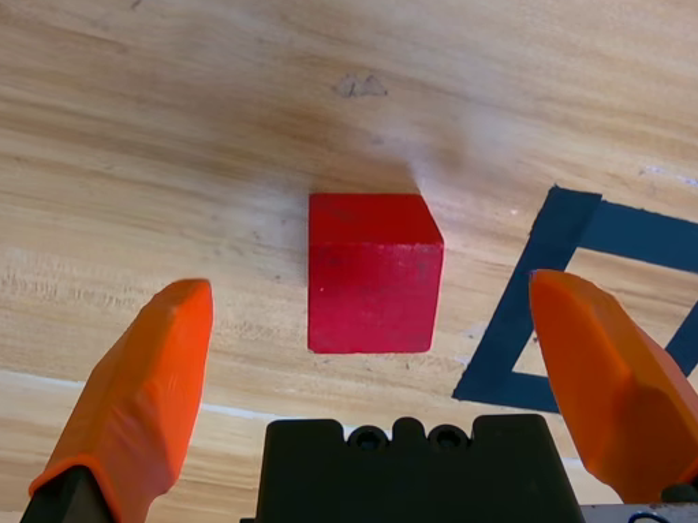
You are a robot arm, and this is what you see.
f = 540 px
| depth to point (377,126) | 180 mm |
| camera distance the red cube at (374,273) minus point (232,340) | -58 mm |
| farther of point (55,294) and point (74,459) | point (55,294) |
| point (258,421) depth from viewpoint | 240 mm |
